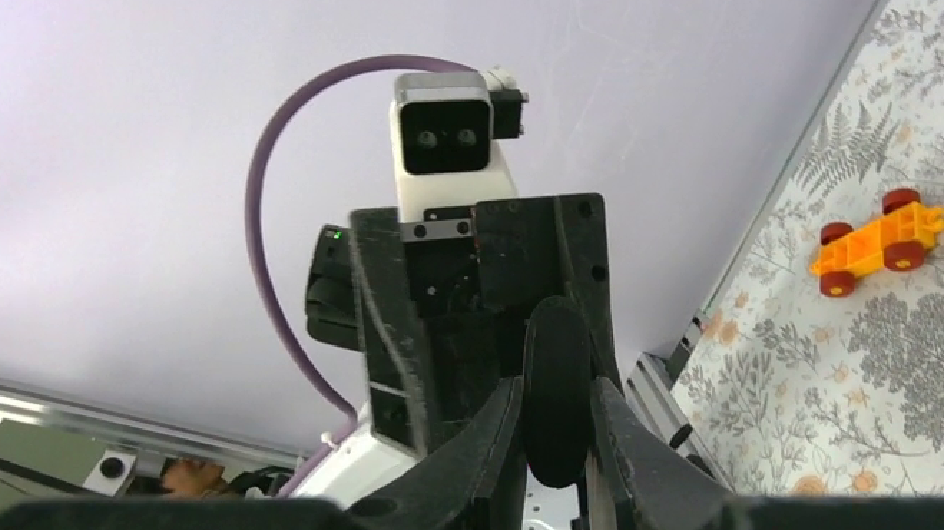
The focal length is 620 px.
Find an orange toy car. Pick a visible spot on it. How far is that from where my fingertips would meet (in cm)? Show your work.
Where the fingertips would meet: pixel (556, 391), depth: about 14.9 cm
Orange toy car: pixel (890, 244), depth: about 47.4 cm
Forward = object depth - fingertip depth = 47.4 - 14.9 = 32.5 cm
Right of the fingertips: about 25.5 cm
Down from the fingertips: about -7.3 cm
Straight-line distance = sqrt(forward^2 + right^2 + down^2) = sqrt(32.5^2 + 25.5^2 + (-7.3)^2) = 41.9 cm
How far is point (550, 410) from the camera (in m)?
0.127
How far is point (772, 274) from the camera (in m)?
0.638
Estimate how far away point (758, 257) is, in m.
0.673
